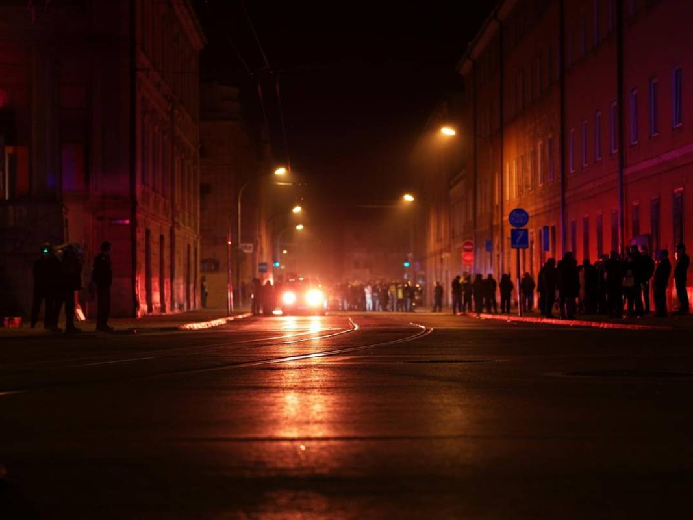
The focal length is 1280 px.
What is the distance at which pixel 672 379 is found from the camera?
11692mm

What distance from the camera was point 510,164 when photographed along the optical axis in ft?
214

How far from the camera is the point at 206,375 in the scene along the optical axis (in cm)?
1295

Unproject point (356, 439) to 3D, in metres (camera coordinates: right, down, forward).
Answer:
(0.06, 1.07, 7.63)

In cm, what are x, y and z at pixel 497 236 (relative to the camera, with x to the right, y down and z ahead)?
(797, -125, 6741)

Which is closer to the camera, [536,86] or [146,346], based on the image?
[146,346]

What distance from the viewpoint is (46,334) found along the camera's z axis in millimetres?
25025

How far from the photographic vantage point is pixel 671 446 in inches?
284

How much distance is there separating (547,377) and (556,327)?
49.2 feet

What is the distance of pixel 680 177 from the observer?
37292 mm

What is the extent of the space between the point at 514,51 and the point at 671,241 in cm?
2787

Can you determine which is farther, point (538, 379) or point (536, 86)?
point (536, 86)

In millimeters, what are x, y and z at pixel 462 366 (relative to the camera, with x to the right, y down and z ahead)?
(1261, 1159, 13822)

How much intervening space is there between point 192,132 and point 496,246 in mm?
17004

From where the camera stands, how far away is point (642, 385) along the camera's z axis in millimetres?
11009

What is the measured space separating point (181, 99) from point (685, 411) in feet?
174

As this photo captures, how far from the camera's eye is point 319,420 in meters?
8.66

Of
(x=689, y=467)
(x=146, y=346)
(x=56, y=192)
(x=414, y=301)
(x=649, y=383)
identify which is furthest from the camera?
(x=414, y=301)

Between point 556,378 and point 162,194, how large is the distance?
133 feet

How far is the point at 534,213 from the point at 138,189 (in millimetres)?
22350

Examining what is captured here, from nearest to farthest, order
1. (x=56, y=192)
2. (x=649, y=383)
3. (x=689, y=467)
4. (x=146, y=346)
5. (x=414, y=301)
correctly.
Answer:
1. (x=689, y=467)
2. (x=649, y=383)
3. (x=146, y=346)
4. (x=56, y=192)
5. (x=414, y=301)

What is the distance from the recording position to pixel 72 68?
41171 mm

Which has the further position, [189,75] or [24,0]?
[189,75]
